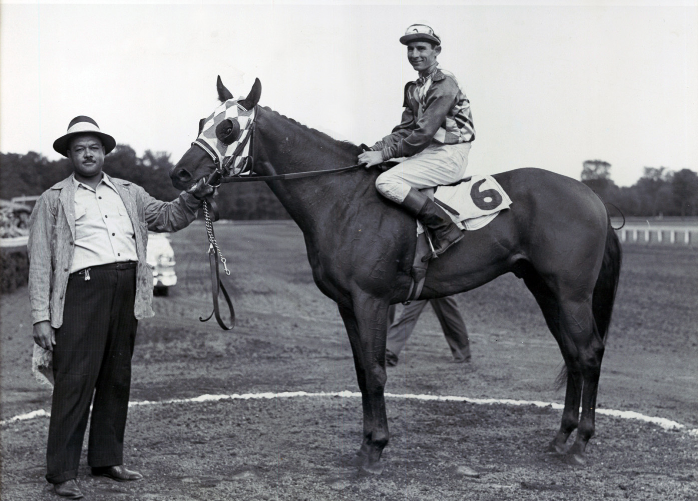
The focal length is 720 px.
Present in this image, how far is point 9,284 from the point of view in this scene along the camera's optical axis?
1434cm

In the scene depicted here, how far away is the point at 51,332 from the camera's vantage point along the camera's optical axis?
4.18 m

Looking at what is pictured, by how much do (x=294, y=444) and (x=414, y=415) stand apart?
48.1 inches

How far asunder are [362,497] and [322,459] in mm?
747

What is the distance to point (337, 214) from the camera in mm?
4625

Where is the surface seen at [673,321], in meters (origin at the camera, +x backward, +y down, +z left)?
(-10.64, 1.04, -4.77)

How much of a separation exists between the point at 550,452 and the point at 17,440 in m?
3.77

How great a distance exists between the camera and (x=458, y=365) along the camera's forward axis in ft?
26.5

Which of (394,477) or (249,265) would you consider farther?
(249,265)

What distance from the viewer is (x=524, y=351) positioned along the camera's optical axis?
8.92 meters

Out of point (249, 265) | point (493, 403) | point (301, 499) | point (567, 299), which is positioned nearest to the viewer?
point (301, 499)

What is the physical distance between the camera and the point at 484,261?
4.84m

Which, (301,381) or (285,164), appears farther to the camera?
(301,381)

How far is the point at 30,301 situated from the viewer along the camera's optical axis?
13.4 feet

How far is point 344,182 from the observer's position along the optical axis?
15.4ft

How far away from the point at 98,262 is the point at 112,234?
19 centimetres

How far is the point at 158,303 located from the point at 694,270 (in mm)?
11560

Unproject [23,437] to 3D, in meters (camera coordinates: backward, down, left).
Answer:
(-5.26, 1.36, 2.36)

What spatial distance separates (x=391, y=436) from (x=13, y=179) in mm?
10159

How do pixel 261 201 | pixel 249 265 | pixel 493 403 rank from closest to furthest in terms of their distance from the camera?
1. pixel 493 403
2. pixel 261 201
3. pixel 249 265

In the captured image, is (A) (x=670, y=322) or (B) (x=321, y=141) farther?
(A) (x=670, y=322)

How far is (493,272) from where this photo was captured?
4.93 m

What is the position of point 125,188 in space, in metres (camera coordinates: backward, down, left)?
(-4.48, -0.38, 1.38)
